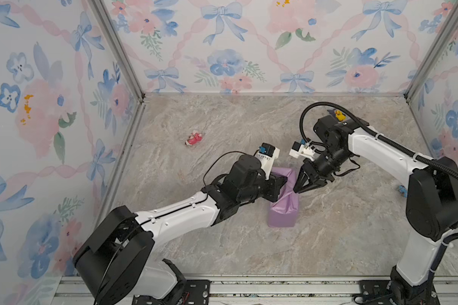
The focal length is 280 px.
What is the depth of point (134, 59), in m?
1.14
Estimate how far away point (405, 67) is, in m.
1.19
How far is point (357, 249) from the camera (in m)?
0.84
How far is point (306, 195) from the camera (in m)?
0.95
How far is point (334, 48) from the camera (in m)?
1.12
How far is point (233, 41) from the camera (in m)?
1.08
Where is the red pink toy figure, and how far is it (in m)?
(194, 137), 1.062 m
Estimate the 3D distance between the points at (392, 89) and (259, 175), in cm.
85.6
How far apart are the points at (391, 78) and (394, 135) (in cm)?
27.2
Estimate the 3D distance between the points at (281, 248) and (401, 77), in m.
0.89
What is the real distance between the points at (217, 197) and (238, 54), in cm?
65.5
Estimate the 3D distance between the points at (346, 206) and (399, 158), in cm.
42.5
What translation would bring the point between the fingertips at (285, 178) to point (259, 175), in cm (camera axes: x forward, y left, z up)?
-7.5, 7.6, 2.3
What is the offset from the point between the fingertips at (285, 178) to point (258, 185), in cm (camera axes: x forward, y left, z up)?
-10.9, 7.8, 0.4
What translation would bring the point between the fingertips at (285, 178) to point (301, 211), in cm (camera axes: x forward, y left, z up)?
7.8, -6.0, -11.9
